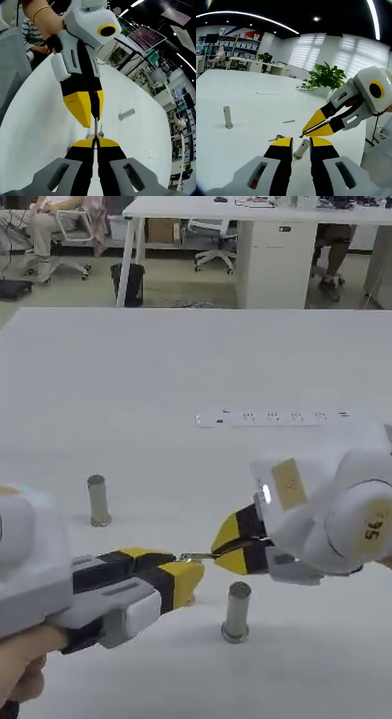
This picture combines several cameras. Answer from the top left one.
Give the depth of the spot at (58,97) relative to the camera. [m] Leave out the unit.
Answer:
0.224
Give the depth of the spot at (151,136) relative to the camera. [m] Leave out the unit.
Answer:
0.383
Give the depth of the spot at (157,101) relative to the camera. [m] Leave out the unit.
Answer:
2.782
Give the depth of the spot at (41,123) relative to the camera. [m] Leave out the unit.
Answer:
0.166
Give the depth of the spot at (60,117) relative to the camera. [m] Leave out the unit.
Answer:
0.200
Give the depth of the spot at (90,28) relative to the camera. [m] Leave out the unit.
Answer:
0.084
